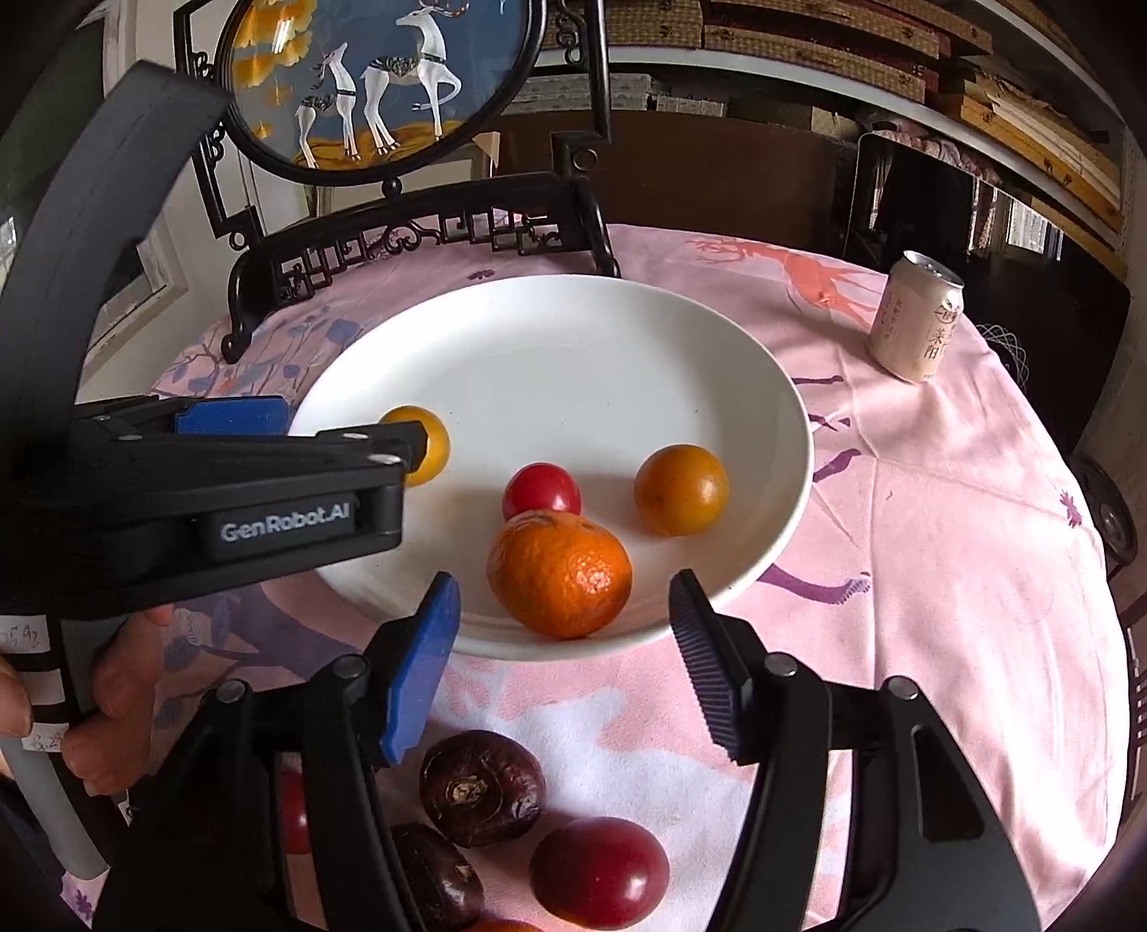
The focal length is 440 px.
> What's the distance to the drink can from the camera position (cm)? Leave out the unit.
21.5
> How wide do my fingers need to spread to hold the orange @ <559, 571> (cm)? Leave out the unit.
4.3
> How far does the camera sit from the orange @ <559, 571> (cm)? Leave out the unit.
12.1
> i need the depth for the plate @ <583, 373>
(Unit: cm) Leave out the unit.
25.4
